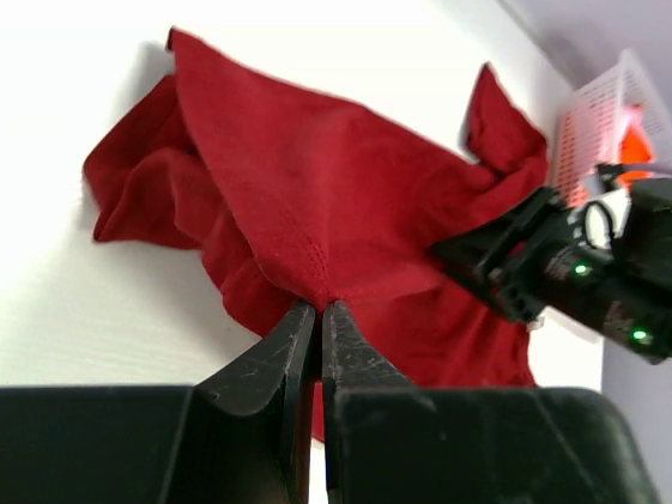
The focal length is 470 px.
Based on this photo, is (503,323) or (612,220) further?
(503,323)

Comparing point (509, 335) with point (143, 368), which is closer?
point (143, 368)

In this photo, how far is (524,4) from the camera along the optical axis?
0.679m

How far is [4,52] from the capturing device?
0.263 meters

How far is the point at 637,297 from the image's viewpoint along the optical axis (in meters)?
0.316

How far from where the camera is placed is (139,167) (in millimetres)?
279

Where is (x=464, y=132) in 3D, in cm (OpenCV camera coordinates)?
(15.0, -14.0, 54.8)

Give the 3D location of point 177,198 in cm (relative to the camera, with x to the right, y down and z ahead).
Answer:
(-9.3, -3.2, 27.6)

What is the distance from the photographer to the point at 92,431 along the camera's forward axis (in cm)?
3.1

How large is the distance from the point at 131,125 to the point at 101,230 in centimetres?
6.8

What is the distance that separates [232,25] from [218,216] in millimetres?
174

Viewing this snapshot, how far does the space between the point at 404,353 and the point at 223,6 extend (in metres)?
0.329

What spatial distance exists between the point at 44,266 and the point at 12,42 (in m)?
0.128

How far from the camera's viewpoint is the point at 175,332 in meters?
0.313

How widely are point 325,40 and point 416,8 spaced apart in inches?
5.89

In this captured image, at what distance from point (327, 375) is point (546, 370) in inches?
25.06

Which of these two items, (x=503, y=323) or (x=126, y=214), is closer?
(x=126, y=214)

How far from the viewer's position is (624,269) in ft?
1.056

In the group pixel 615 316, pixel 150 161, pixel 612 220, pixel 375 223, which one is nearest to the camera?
pixel 150 161

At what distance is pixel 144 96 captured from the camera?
311 mm

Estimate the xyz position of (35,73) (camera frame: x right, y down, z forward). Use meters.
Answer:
(-0.175, -0.104, 0.271)

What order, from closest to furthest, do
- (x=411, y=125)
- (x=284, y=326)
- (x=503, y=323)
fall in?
1. (x=284, y=326)
2. (x=411, y=125)
3. (x=503, y=323)

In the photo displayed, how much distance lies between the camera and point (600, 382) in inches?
29.36
